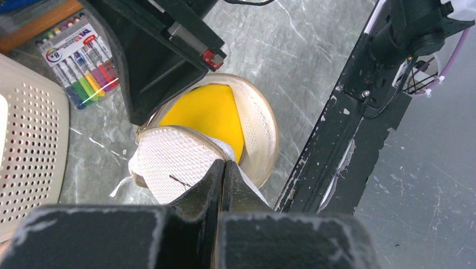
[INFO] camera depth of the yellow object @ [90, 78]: 38.9 centimetres
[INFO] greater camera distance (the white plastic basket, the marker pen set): the marker pen set
